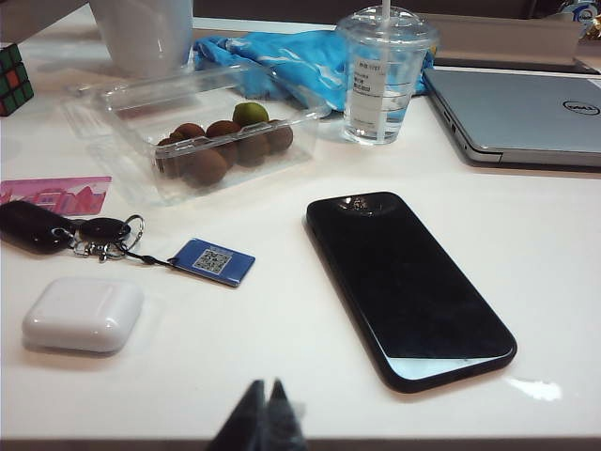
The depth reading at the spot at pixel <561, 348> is 25.5 cm.
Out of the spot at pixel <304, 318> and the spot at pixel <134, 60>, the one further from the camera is the spot at pixel <134, 60>.
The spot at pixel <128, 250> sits 30.1 cm from the camera.
